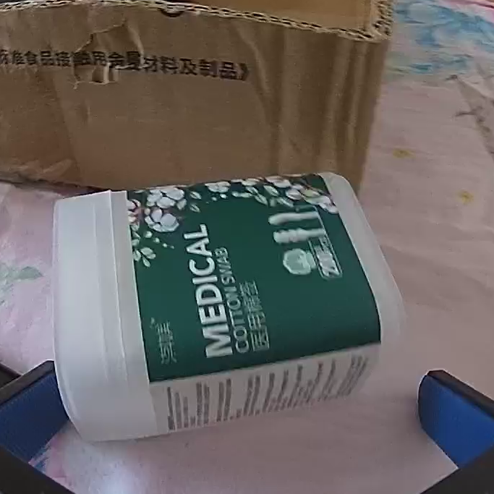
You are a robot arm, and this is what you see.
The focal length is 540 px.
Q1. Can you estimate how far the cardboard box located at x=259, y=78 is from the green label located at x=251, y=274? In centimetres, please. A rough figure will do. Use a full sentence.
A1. distance from the green label located at x=251, y=274 to the cardboard box located at x=259, y=78 is roughly 5 centimetres

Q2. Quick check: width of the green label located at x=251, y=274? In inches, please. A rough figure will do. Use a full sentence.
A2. The green label located at x=251, y=274 is approximately 2 inches in width.

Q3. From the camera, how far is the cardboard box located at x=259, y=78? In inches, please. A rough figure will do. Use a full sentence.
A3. From where the picture was taken, the cardboard box located at x=259, y=78 is about 6 inches away.

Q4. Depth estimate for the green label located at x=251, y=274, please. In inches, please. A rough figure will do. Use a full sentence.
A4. Relative to the camera, the green label located at x=251, y=274 sits at a depth of 5 inches.

